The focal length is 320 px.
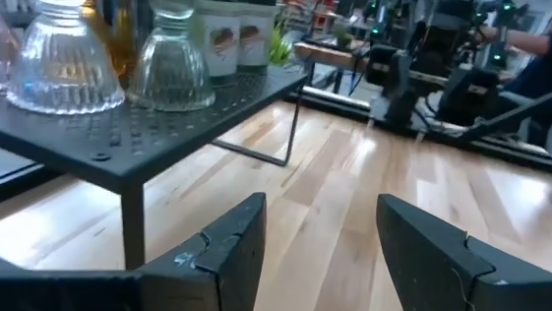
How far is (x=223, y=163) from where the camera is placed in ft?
1.536

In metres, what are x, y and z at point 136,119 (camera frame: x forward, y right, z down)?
(0.226, -0.096, -0.025)

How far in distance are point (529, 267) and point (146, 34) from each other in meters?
0.345

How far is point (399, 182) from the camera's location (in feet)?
1.609

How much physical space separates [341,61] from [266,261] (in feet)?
6.082

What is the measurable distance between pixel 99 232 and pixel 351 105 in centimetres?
61.9

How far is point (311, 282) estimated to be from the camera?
11.48 inches

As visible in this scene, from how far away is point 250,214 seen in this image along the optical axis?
0.087m

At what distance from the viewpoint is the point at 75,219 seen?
32.5 cm

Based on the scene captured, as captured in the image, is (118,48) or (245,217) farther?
(118,48)

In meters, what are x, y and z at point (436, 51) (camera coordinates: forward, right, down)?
(0.479, 0.248, -0.161)

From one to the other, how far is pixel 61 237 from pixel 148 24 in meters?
0.218

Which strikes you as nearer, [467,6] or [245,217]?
[245,217]

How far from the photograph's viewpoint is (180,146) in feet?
0.672

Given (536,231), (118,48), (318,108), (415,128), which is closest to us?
(118,48)

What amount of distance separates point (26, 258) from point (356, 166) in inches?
16.76

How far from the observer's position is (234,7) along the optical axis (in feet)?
0.976

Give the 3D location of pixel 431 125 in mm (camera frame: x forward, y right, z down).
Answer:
(703, 353, -68)

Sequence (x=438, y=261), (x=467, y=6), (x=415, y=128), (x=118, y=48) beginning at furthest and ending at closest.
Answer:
(x=415, y=128) → (x=467, y=6) → (x=118, y=48) → (x=438, y=261)

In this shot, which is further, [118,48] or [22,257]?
[118,48]

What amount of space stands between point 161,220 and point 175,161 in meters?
0.164

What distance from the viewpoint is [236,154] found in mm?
499

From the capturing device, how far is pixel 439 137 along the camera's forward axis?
68.4cm
